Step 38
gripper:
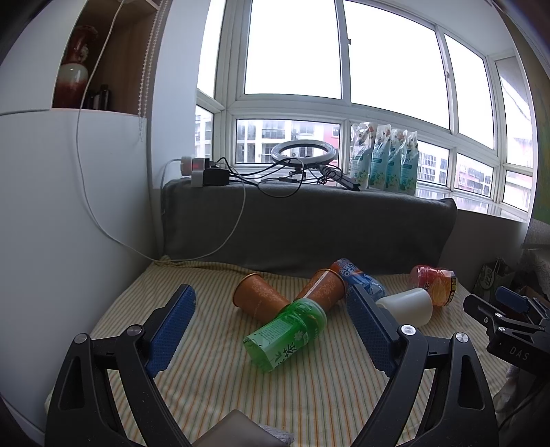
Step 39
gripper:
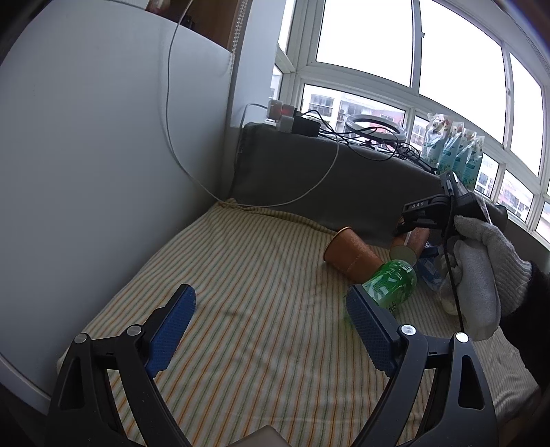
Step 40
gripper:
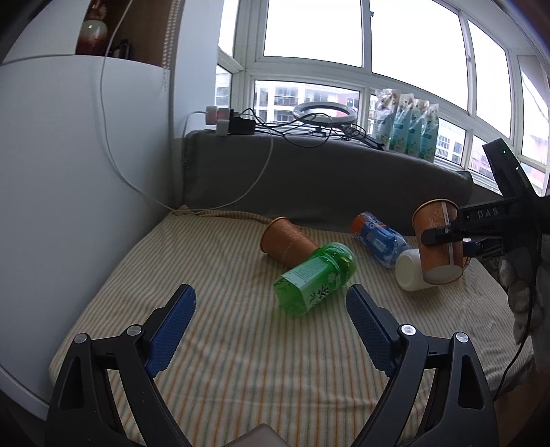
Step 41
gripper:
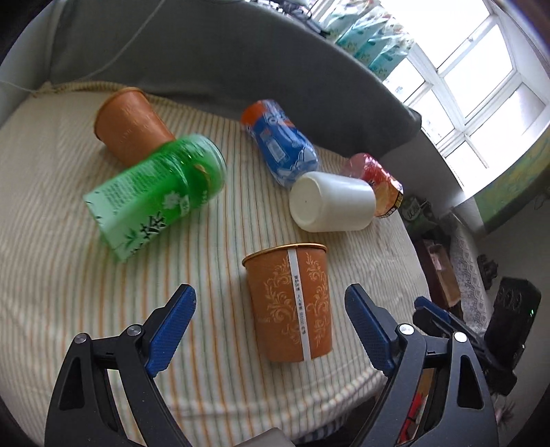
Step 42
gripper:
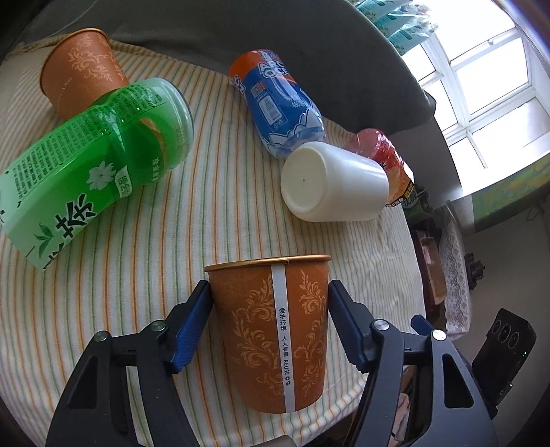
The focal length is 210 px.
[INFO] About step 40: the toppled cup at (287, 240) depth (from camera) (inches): 13.0
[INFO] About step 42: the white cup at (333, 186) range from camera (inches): 6.0
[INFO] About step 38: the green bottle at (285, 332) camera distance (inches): 9.9
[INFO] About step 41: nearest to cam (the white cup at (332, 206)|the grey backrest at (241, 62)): white cup
